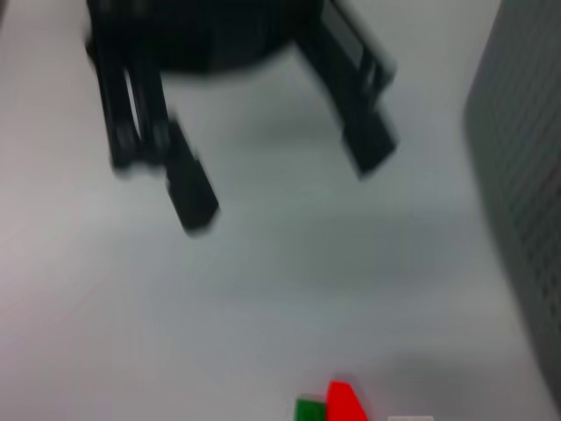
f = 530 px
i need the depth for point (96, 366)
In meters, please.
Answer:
0.286 m
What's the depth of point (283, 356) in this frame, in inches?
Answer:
11.4 in
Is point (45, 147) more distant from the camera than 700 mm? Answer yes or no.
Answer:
No
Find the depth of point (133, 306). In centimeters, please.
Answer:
30.5 cm
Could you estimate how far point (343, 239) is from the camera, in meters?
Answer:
0.332 m
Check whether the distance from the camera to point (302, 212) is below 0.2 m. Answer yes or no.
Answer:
No
